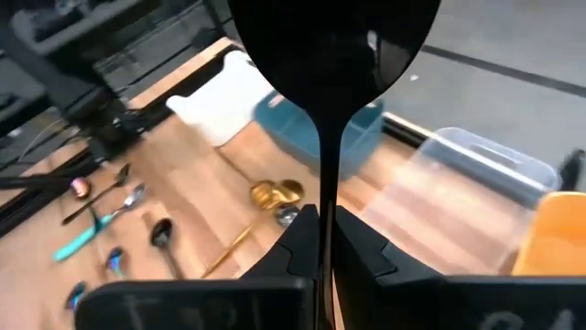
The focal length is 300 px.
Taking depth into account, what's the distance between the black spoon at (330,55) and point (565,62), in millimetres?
Approximately 2130 millimetres.
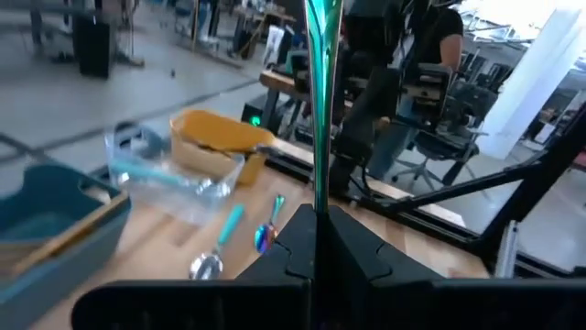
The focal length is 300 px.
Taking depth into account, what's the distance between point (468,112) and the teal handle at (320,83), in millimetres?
Approximately 1670 millimetres.
